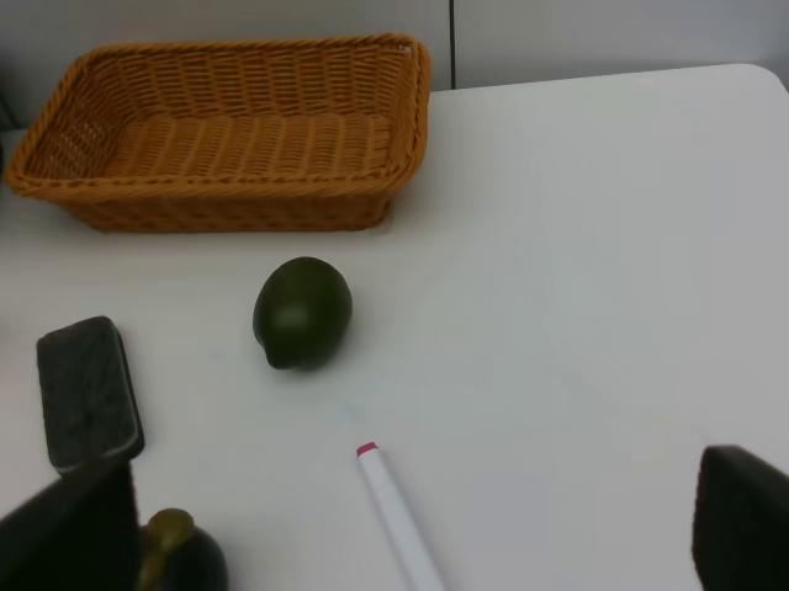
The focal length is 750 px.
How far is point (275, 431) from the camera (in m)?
0.441
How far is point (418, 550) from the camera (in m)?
0.373
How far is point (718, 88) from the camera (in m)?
0.652
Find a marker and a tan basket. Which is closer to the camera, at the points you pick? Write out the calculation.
Marker: pixel (414, 560), depth ~ 37.0 cm
Tan basket: pixel (231, 136), depth ~ 65.2 cm
Depths: 37.0 < 65.2
Closer: marker
